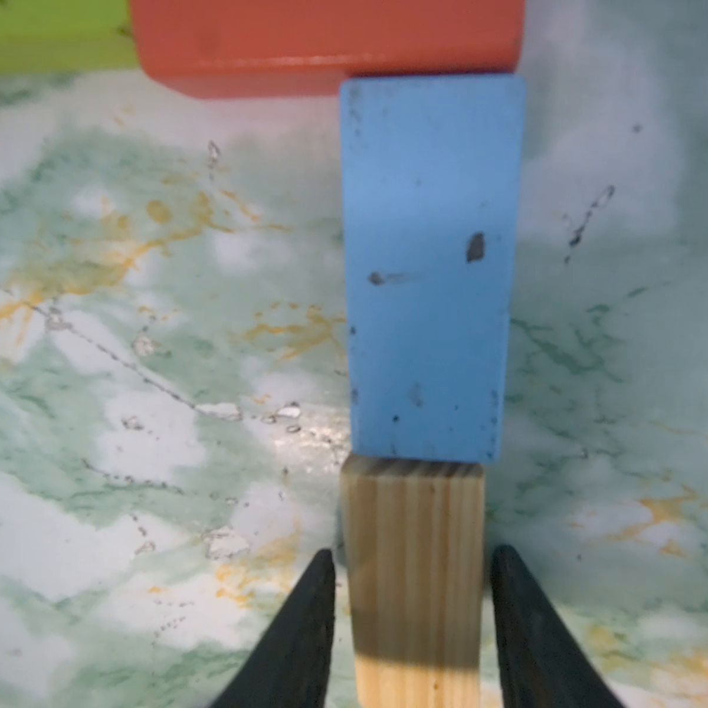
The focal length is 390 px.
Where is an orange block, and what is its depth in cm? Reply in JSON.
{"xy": [214, 48], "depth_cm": 6.2}
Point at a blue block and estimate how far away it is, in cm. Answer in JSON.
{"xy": [430, 131], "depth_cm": 6.2}
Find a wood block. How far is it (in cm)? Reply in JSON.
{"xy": [410, 505], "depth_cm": 7.8}
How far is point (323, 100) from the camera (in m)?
0.07
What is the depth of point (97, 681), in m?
0.12
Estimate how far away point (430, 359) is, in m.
0.07
